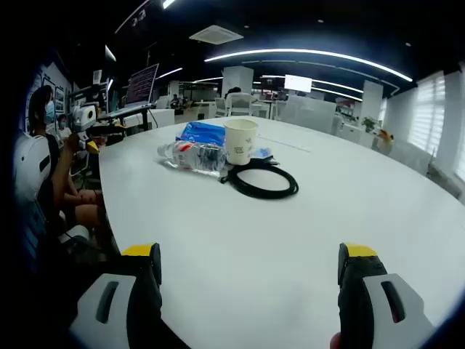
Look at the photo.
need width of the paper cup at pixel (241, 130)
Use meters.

0.057 m.

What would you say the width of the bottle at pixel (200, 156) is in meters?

0.054 m.

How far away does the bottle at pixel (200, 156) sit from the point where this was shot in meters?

0.306 m.

